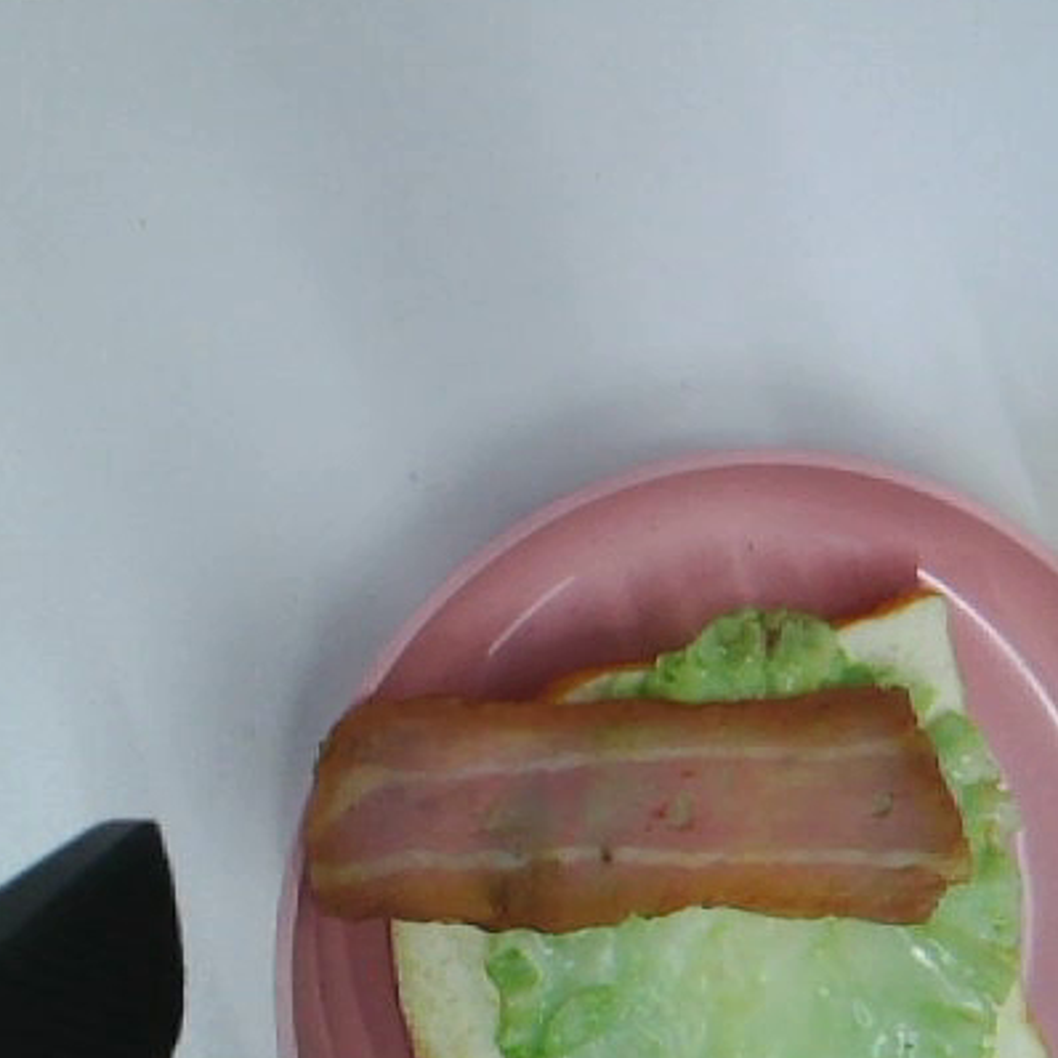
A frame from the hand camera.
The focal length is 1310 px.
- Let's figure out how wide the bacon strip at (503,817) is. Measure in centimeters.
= 4.3
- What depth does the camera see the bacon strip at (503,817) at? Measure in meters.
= 0.257
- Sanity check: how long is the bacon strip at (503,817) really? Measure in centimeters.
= 13.3
